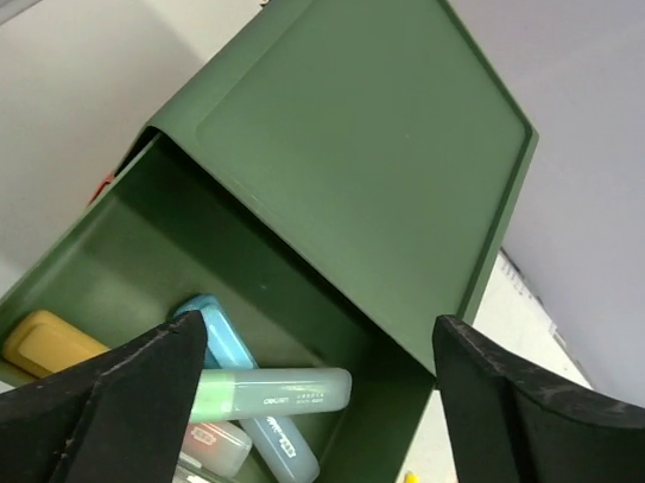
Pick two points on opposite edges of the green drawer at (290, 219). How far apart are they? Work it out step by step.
Actual size ≈ 18.5 cm
Opposite edges: (135, 142), (473, 311)
Size in the image = √((473 − 135)² + (311 − 142)²) = 378 px
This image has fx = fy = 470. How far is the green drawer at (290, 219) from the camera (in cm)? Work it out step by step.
Depth = focal length × actual size / size in the image = 470 × 18.5 / 378 = 23.0 cm
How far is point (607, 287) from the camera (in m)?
0.65
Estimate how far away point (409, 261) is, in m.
0.24
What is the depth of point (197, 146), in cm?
17.3
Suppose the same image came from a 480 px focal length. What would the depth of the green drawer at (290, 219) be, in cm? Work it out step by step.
Depth = focal length × actual size / size in the image = 480 × 18.5 / 378 = 23.5 cm
